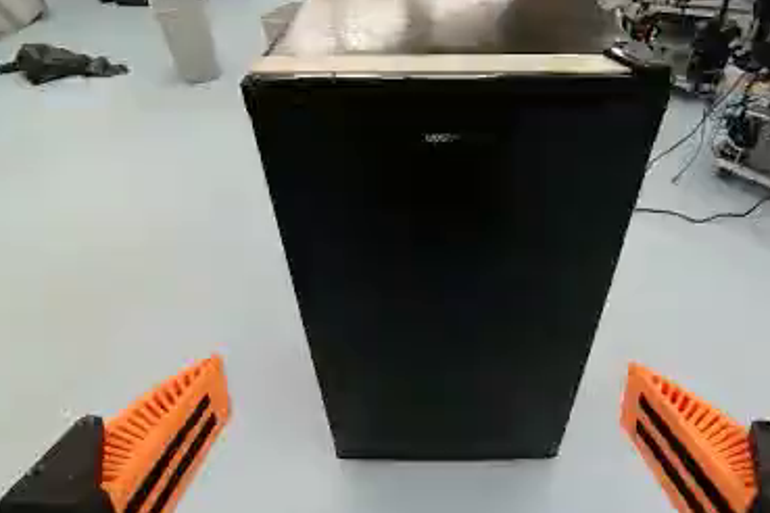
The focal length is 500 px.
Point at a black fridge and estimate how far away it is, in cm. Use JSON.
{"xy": [453, 245], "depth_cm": 66.8}
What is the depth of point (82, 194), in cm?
182.8
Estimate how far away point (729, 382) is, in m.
1.183
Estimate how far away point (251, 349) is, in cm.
126.4
